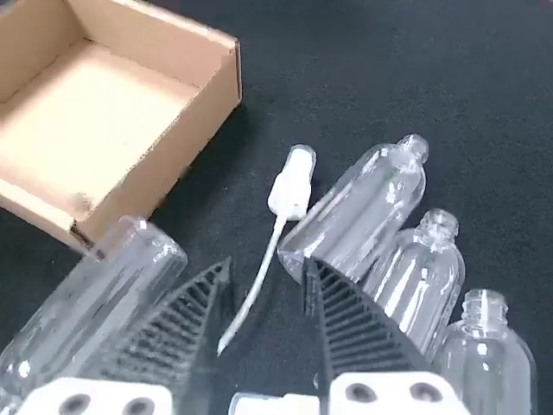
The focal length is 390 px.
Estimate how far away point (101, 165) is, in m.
0.25
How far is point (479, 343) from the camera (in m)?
0.17
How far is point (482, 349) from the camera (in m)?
0.17
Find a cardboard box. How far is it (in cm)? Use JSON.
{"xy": [129, 112], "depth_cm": 26.8}
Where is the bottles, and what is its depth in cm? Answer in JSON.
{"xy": [363, 207], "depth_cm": 20.3}
